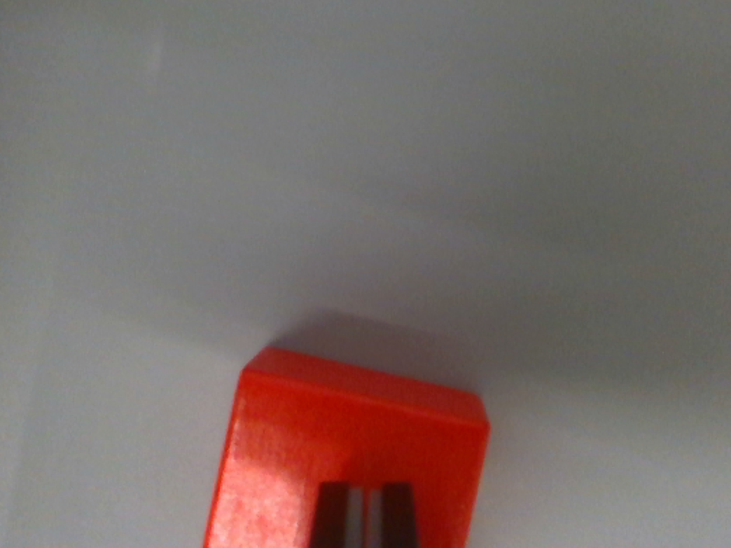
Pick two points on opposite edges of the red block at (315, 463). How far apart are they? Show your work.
Actual size ≈ 4.3 cm
Endpoints: (226, 444), (475, 497)
Apparent size = sqrt((475 - 226)^2 + (497 - 444)^2) = 255 px
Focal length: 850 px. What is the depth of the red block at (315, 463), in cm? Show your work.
Depth = focal length * actual size / apparent size = 850 * 4.3 / 255 = 14.3 cm
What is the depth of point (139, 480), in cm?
16.9
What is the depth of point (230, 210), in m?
0.164
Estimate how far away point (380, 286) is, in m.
0.164
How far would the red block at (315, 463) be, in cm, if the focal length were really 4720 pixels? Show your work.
Depth = focal length * actual size / apparent size = 4720 * 4.3 / 255 = 79.6 cm
